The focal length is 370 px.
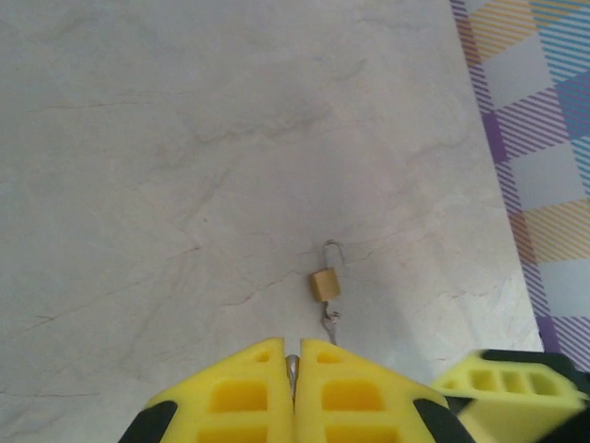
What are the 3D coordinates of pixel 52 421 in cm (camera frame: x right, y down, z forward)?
(-13.1, 10.8, 19.6)

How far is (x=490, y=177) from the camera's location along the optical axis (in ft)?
1.769

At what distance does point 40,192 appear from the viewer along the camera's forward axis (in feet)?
0.701

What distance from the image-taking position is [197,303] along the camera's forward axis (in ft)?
0.836

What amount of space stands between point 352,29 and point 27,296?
1.312 feet

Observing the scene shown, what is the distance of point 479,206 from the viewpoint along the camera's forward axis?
50.4cm

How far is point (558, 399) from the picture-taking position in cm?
14.7

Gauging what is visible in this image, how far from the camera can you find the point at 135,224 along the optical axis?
0.791 ft

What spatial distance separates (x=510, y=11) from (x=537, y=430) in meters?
0.658

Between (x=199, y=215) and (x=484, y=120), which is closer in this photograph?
(x=199, y=215)

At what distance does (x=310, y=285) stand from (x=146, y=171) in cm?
15.8

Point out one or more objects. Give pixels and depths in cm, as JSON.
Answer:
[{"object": "key", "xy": [332, 322], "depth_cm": 31.8}, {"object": "small brass padlock", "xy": [324, 284], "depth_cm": 31.0}]

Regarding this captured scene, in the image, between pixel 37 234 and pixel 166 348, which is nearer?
pixel 37 234

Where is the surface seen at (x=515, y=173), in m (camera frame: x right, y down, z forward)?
(0.366, -0.079, 0.614)

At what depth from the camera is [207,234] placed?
26.9 centimetres

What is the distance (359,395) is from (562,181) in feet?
2.097

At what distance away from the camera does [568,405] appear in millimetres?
144

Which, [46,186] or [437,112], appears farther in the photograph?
[437,112]
